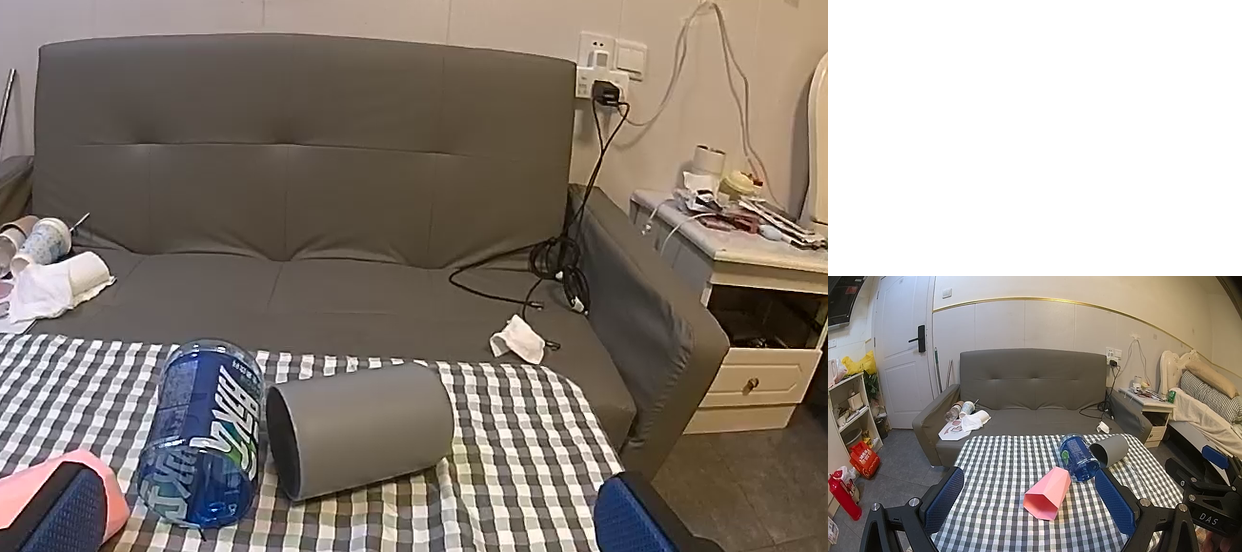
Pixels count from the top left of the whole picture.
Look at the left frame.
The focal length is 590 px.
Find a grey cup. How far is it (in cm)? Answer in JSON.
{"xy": [360, 430], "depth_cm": 33.1}
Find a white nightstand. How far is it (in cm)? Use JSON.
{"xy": [759, 308], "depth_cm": 128.3}
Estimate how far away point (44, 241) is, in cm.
105.0
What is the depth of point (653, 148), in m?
1.264
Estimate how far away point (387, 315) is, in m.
1.008
